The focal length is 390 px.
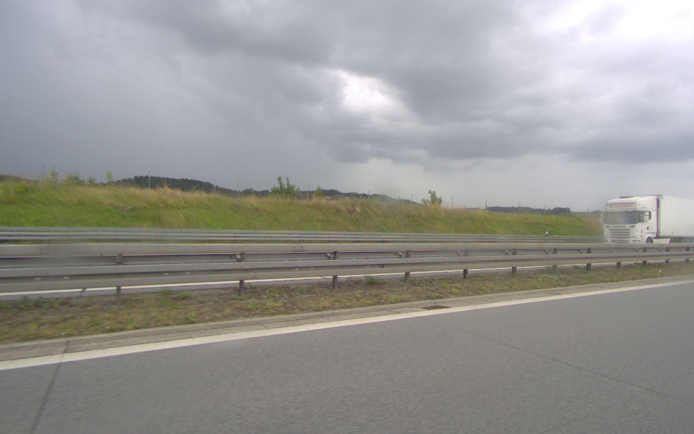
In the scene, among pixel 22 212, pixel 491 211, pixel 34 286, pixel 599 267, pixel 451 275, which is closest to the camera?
pixel 34 286

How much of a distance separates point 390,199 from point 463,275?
887 inches

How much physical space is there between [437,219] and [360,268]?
25.9 metres

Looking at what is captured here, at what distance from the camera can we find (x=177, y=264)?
6298 millimetres

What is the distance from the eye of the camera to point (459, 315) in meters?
6.55

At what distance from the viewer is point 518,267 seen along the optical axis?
40.7 feet

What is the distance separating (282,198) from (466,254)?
19928 mm

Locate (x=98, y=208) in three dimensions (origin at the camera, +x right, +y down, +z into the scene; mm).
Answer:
(-13726, -461, 21172)

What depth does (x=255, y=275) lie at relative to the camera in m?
7.00

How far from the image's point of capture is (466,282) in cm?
937

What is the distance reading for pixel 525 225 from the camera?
126ft

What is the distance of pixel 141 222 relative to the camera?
68.9ft

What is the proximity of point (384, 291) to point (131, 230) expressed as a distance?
53.0 feet

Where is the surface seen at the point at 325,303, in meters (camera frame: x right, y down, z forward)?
(-0.40, 1.51, 6.96)

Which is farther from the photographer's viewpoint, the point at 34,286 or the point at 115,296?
the point at 115,296

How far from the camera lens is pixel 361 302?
24.0 feet

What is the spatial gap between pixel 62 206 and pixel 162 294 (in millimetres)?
18308

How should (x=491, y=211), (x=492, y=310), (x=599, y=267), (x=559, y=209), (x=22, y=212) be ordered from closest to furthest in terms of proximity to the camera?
(x=492, y=310), (x=599, y=267), (x=22, y=212), (x=491, y=211), (x=559, y=209)

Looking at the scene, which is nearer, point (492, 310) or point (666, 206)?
point (492, 310)

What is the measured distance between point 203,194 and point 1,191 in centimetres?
1001

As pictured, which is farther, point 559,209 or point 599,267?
point 559,209

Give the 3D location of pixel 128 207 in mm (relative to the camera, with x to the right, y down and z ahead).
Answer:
(-12507, -557, 22015)

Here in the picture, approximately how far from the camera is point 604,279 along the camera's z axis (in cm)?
1147
